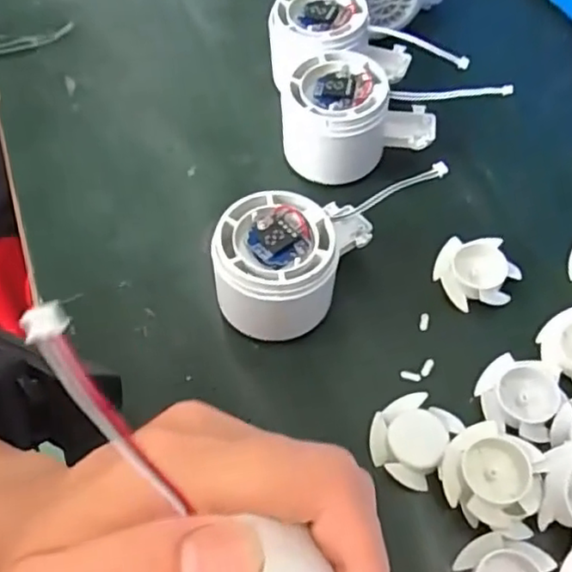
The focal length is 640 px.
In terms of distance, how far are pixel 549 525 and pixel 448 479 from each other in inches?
1.75

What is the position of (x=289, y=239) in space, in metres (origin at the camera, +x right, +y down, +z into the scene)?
(0.002, -0.021, 0.296)

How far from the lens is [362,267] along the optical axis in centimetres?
34.7

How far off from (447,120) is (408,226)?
0.07 metres

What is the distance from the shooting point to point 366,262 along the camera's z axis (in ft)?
1.14

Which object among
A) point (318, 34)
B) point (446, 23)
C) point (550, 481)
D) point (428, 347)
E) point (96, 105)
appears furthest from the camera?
point (446, 23)

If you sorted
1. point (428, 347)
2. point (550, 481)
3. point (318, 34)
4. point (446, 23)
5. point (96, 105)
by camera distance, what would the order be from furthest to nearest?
point (446, 23) > point (96, 105) > point (318, 34) > point (428, 347) > point (550, 481)

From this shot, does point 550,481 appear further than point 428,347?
No

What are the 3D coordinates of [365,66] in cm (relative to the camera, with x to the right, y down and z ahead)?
(4.4, -12.1, 36.0)

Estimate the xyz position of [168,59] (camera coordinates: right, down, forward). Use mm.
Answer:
(-80, -153, 439)

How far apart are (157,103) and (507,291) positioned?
24.6 cm

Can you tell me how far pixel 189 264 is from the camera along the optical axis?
0.34 metres

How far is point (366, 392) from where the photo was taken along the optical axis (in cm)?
30.2

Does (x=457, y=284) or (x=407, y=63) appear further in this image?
(x=407, y=63)

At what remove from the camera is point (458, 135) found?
38.4 cm

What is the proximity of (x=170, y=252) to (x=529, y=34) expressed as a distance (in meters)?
0.28

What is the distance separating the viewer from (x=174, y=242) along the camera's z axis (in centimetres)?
35.4

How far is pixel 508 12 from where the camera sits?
1.485 ft

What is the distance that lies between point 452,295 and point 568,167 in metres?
0.12

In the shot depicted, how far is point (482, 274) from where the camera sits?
33.8cm

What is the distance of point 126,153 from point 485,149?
0.22 m

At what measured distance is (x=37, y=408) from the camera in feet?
0.77

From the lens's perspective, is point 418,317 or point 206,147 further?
point 206,147
